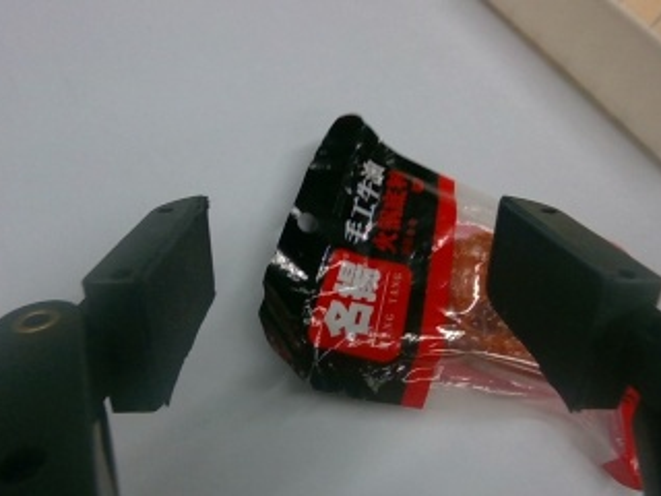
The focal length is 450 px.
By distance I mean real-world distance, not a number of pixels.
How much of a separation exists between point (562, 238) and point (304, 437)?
104mm

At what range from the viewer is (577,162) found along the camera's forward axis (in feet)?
0.839

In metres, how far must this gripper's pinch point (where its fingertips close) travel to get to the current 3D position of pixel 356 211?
0.081

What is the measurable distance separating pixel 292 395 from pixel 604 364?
102mm

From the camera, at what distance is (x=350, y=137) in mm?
198

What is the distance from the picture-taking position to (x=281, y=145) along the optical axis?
0.687 ft

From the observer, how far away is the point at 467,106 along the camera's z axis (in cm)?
25.7

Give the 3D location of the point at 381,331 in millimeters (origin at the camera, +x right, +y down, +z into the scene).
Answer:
(18, 30, 160)

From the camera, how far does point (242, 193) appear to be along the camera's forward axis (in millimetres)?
191

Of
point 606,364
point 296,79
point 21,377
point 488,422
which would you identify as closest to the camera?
point 21,377

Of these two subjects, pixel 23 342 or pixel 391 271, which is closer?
pixel 23 342

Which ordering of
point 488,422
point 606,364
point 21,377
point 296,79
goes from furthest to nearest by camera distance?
point 296,79 > point 488,422 > point 606,364 > point 21,377

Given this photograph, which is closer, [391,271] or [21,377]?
[21,377]

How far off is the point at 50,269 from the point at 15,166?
0.049 metres

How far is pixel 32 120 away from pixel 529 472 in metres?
0.238

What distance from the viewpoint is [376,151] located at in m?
0.206

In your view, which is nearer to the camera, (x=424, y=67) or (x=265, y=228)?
(x=265, y=228)

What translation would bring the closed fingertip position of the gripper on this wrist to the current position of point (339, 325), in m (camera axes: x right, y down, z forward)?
(0.000, 0.032, 0.049)

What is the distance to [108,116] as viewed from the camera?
19.4 centimetres

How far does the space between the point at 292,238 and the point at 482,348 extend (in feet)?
0.269

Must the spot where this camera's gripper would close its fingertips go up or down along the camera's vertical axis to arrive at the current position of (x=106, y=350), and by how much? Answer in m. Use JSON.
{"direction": "down", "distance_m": 0.022}

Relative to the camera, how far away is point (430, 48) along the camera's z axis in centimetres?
27.6

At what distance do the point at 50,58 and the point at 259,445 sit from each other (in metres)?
0.192

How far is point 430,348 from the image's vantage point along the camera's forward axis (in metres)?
0.162

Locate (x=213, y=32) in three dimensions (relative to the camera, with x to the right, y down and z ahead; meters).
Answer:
(-0.062, -0.115, 0.237)

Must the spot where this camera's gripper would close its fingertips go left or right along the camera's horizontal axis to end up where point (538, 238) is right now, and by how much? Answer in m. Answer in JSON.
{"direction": "right", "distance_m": 0.040}

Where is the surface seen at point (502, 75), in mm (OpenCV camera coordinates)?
(108, -108, 280)
